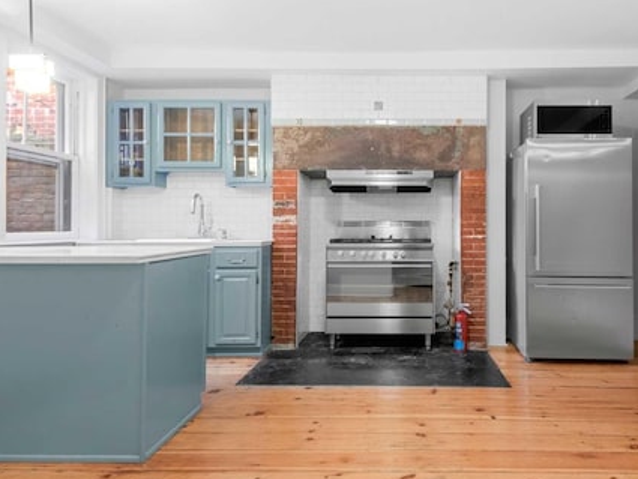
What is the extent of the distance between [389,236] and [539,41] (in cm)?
220

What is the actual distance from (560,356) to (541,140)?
70.3 inches

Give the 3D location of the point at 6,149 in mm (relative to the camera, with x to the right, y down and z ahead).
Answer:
(-2279, -667, 3824)

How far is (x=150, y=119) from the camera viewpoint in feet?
15.9

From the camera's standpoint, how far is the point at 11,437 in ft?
8.13

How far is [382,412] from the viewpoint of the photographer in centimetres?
301

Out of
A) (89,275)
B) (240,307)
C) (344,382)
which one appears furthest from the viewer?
(240,307)

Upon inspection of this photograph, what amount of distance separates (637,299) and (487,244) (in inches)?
67.3

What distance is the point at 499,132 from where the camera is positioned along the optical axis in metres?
4.54

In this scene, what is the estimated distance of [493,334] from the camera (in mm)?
4596

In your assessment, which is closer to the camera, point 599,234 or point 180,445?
point 180,445

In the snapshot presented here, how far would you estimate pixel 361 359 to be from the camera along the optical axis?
4180 mm

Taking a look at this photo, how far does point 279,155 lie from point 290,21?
1243mm

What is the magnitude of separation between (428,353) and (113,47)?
3878 mm

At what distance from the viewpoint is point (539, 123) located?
412 centimetres

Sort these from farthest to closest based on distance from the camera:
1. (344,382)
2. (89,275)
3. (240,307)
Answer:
(240,307) → (344,382) → (89,275)

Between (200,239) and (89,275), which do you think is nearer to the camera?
(89,275)

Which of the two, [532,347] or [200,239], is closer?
[532,347]

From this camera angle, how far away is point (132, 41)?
171 inches

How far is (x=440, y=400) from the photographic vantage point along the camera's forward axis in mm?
3192

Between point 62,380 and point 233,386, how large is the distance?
1.36 m

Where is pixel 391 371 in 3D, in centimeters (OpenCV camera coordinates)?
(56, 101, 384)

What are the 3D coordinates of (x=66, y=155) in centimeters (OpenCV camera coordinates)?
(-226, -77, 467)
